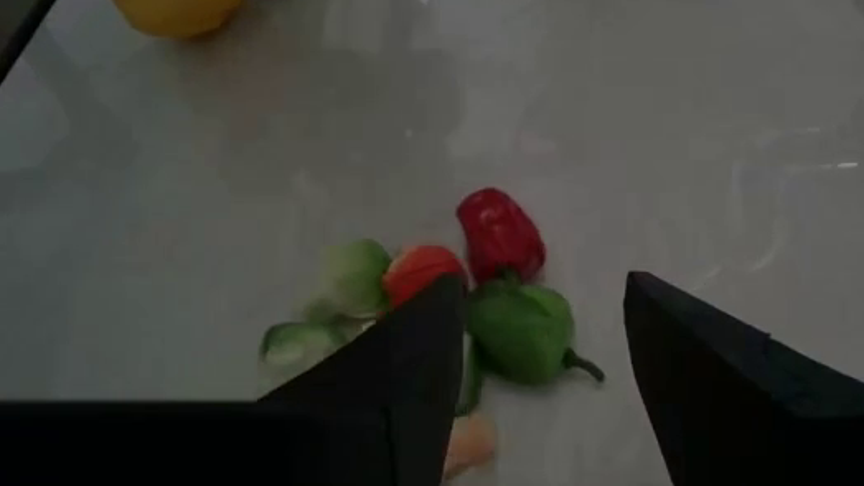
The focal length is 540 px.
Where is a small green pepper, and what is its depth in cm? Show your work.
Pixel: (518, 320)
Edges: (500, 281), (550, 381)
Size in the image = √((550 − 500)² + (381 − 281)²) = 112 px
Real size ≈ 3.3 cm
Distance from the camera = focal length × real size / size in the image = 540 × 3.3 / 112 = 15.9 cm
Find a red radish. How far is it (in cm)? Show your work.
Pixel: (422, 262)
Edges: (383, 285), (456, 256)
Size in the image = √((456 − 383)² + (285 − 256)²) = 79 px
Real size ≈ 2.5 cm
Distance from the camera = focal length × real size / size in the image = 540 × 2.5 / 79 = 17.1 cm
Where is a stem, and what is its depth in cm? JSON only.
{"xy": [572, 361], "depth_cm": 16.2}
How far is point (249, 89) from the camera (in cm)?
24.2
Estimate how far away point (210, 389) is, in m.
0.170
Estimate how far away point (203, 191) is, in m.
0.213
